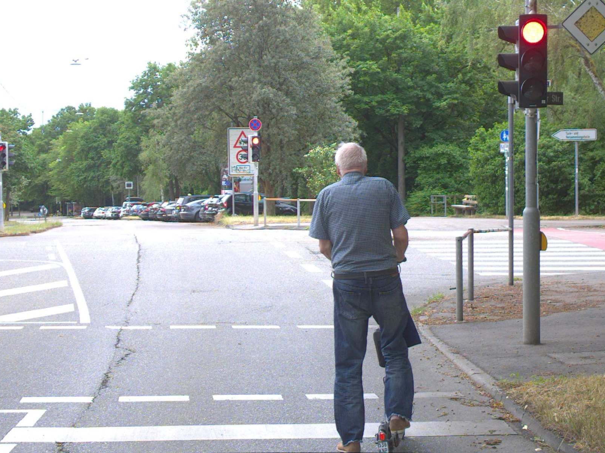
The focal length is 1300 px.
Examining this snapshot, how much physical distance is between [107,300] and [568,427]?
34.4ft

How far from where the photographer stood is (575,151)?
137 ft

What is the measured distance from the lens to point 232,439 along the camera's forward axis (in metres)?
8.12

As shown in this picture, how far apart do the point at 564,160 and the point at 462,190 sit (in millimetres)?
16281

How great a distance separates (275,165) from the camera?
53.0 m

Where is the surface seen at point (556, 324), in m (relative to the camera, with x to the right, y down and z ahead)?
(2.80, 1.08, 14.25)

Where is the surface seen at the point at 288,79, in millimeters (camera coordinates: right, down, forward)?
(-541, -5798, 51142)

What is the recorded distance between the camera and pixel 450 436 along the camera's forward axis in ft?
27.3

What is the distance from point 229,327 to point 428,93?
47.3 meters

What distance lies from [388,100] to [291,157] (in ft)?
30.3

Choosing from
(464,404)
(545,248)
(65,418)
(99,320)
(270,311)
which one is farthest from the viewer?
(545,248)

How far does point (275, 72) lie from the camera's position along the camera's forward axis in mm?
51590

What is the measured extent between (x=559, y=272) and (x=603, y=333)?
9.81 m

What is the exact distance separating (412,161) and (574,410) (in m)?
54.7

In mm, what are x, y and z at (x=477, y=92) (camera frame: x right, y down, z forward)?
(8398, -6374, 62000)

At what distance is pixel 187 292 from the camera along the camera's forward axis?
1858 cm

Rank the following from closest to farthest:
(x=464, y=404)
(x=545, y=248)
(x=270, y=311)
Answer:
(x=464, y=404), (x=270, y=311), (x=545, y=248)

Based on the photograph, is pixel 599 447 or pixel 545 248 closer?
pixel 599 447

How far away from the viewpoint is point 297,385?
10.4 metres

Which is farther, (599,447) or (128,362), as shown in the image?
(128,362)

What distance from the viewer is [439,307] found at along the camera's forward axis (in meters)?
16.8

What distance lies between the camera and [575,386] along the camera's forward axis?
9.20 metres
